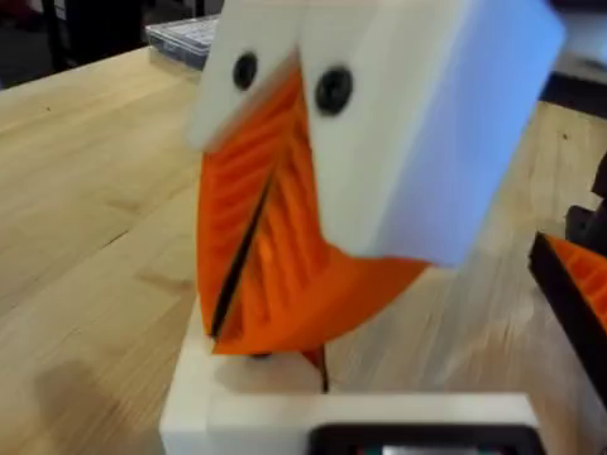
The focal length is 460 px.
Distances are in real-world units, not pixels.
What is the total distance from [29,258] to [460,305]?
364 mm

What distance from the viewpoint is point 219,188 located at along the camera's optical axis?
152 millimetres

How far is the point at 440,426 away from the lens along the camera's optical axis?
0.292 feet

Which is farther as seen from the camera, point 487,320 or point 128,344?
point 487,320

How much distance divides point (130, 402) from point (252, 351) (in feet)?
0.696

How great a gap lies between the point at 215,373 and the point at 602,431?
33.0 cm

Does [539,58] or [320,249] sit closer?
[539,58]

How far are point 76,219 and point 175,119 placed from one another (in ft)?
0.747

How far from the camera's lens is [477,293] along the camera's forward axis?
1.365 feet

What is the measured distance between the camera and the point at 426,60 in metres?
0.088

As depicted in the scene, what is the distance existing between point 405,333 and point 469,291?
0.090 m

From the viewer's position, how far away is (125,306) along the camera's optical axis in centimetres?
35.4

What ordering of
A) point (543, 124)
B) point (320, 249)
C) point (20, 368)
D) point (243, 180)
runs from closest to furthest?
1. point (320, 249)
2. point (243, 180)
3. point (20, 368)
4. point (543, 124)

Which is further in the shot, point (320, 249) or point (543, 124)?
point (543, 124)

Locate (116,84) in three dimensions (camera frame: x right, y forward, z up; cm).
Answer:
(-26.4, 66.6, 20.4)

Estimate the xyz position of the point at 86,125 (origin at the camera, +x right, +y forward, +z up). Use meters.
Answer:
(-0.260, 0.564, 0.122)

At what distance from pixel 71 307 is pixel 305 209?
0.292m

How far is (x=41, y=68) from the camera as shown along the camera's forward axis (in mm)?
2634

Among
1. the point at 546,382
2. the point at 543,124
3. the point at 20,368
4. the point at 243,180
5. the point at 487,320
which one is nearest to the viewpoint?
the point at 243,180

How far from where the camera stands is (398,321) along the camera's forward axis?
37.8cm

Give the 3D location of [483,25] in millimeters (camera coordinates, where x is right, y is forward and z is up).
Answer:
(34, 86, 38)

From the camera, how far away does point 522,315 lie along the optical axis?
40.1cm

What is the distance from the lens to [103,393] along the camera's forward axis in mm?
297
